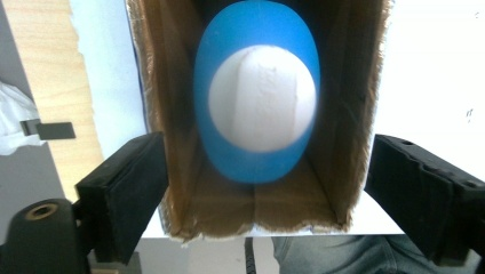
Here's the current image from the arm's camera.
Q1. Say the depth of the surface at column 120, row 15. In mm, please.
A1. 250 mm

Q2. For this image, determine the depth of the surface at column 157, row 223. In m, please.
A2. 0.319 m

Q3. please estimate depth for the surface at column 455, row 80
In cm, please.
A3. 25.8 cm

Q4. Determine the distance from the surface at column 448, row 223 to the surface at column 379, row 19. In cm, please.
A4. 7.5 cm

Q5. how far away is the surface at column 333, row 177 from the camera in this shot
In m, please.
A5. 0.137 m

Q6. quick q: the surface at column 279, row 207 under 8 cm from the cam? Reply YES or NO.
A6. NO

